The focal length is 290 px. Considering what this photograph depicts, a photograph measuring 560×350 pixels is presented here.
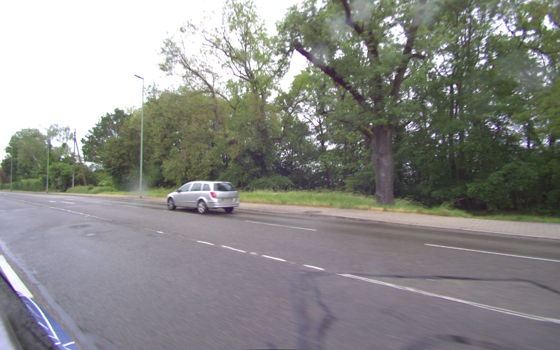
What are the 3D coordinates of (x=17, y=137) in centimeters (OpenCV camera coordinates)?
(-6261, -864, 7046)

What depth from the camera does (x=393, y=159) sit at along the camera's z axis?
16.1 m

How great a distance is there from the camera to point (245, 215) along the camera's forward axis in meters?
13.3

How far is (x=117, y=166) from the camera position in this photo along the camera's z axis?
42438 millimetres

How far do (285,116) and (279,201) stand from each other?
791 inches

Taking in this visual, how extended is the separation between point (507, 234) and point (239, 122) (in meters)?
24.7

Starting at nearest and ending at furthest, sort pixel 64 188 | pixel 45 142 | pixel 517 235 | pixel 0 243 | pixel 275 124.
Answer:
1. pixel 0 243
2. pixel 517 235
3. pixel 275 124
4. pixel 64 188
5. pixel 45 142

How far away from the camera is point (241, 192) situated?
1287cm

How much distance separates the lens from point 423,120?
96.1 ft

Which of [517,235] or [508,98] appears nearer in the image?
[517,235]

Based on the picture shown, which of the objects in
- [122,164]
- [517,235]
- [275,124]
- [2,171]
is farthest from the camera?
[2,171]

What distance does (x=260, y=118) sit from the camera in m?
30.1

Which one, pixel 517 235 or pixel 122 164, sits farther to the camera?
pixel 122 164

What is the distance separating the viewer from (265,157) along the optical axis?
30.8m

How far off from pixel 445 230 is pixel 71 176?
2176 inches

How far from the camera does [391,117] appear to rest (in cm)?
1454

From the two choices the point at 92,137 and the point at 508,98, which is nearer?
the point at 508,98

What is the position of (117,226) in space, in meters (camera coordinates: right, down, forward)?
(-5.23, 1.68, 9.66)

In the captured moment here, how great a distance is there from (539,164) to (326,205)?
20.2 meters

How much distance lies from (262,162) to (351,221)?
22.7 metres

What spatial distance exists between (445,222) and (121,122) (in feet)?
175

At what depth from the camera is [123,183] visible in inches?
1704

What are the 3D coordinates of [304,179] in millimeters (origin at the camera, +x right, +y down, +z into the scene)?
(5354, 1016, 53667)
